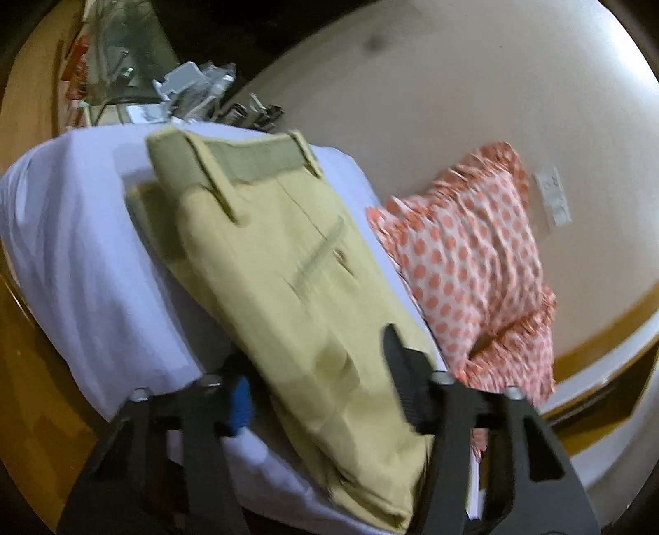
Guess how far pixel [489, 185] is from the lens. Depth: 48 centimeters.
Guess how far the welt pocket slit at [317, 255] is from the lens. Depth: 16 centimeters.
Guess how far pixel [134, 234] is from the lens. Depth: 8 centimeters.
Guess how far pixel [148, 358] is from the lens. Depth: 8 centimeters.
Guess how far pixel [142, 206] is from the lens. Depth: 8 centimeters.
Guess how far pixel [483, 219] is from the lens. Depth: 48 centimeters.
